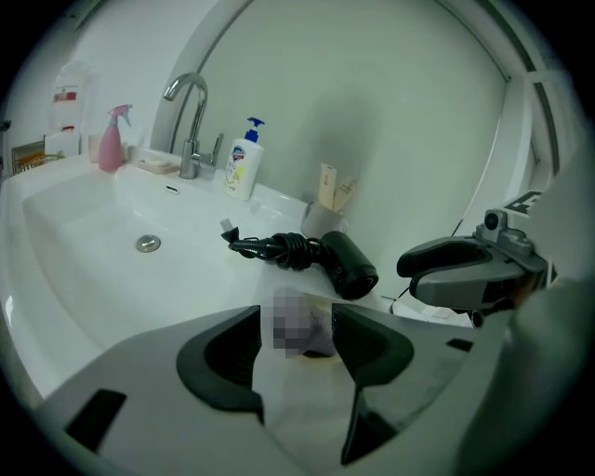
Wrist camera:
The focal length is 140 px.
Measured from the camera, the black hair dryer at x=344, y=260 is 21.3 centimeters away.
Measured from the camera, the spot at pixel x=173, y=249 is 29.3 centimeters away.
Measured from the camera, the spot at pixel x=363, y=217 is 59.2 centimeters away.
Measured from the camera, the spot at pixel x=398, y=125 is 40.1 centimeters away.
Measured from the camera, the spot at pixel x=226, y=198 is 32.7 centimeters away.
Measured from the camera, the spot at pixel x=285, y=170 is 50.0 centimeters away.
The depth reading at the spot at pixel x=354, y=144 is 45.2 centimeters.
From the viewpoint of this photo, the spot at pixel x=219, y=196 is 32.2 centimeters away.
